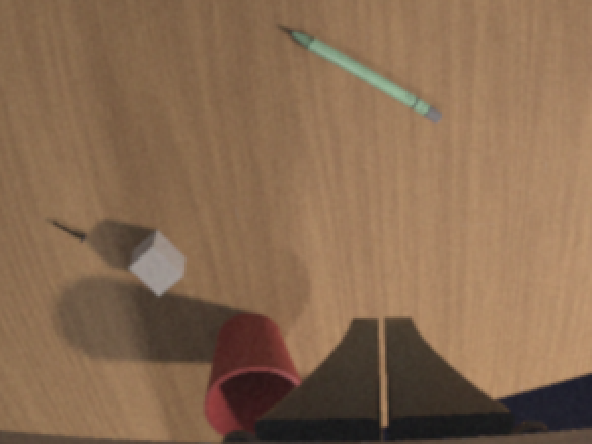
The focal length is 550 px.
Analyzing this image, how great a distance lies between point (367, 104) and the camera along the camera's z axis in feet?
1.160

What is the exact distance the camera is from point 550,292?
0.439 meters

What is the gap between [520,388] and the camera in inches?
19.08

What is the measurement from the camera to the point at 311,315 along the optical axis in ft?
1.371

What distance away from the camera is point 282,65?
1.106ft

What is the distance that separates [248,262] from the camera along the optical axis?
1.287ft

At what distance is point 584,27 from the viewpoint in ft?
1.119

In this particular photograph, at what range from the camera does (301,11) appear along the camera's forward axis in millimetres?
324

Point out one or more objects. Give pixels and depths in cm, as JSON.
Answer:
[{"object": "block", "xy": [157, 262], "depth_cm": 35.5}, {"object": "cup", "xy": [248, 390], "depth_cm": 40.3}, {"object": "pen", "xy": [367, 76], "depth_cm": 33.7}]
